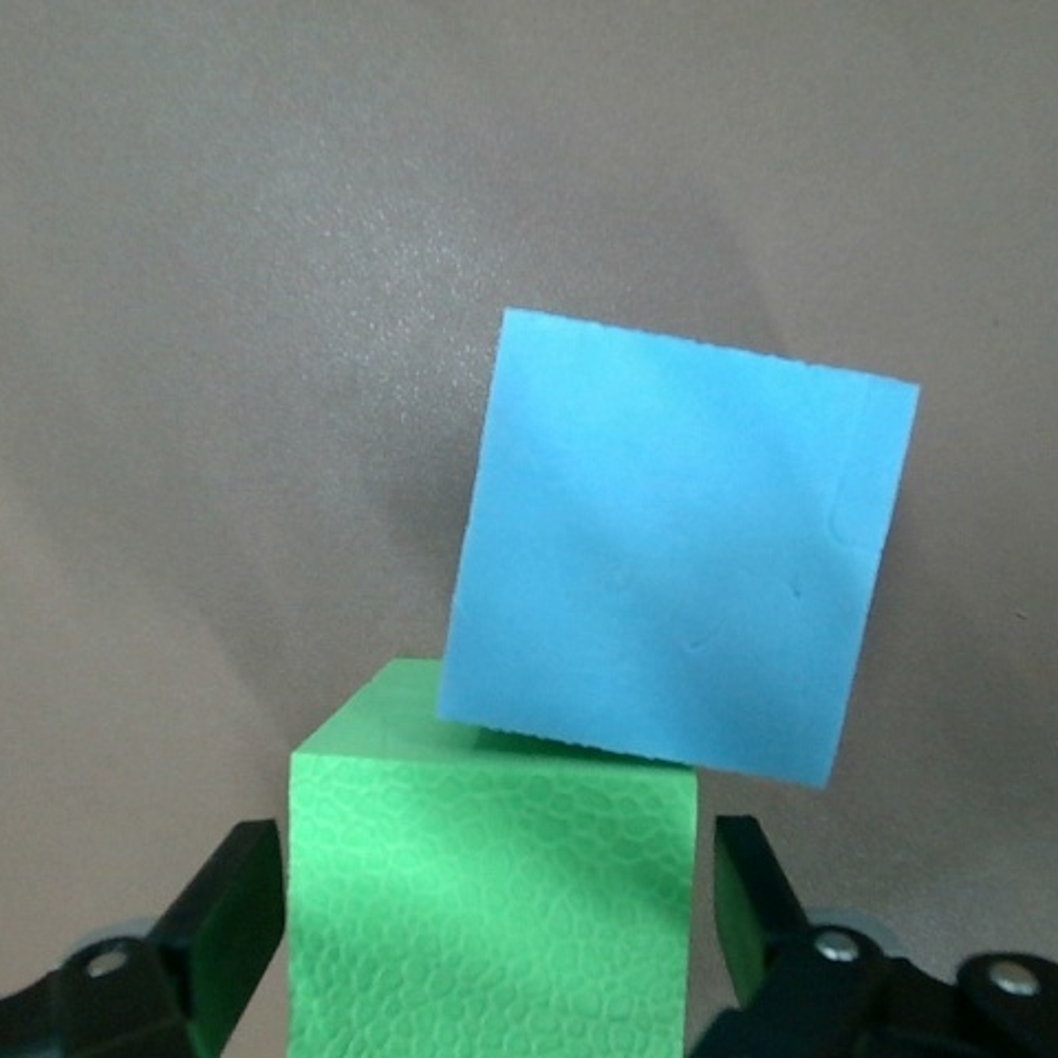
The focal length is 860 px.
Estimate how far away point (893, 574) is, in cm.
17.7
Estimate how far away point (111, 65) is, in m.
0.179
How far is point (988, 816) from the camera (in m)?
0.179
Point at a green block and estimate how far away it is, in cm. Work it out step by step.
Position in the image: (492, 882)
Endpoints: (292, 859), (693, 859)
Apparent size = 693 − 292 = 401 px
True size ≈ 5.9 cm
Depth = focal length × true size / apparent size = 860 × 5.9 / 401 = 12.7 cm
